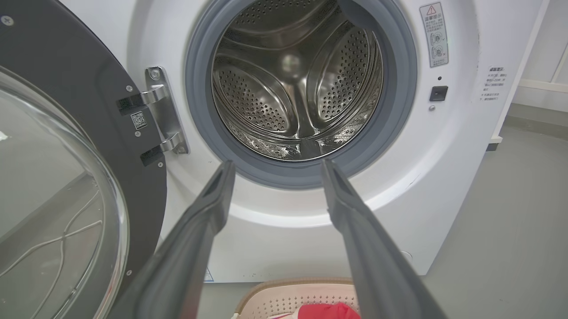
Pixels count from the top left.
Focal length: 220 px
farther target (the spot at pixel (451, 160), the spot at pixel (447, 273))	The spot at pixel (447, 273).
the spot at pixel (104, 60) camera range	9 inches.
camera range to the spot at pixel (88, 265)	10 inches.
camera proximity the spot at pixel (434, 225) vs the spot at pixel (88, 204)	The spot at pixel (88, 204).
measured distance the spot at pixel (90, 91) to the spot at pixel (434, 225)	24 inches.
the spot at pixel (90, 91) distance to camera	9 inches.
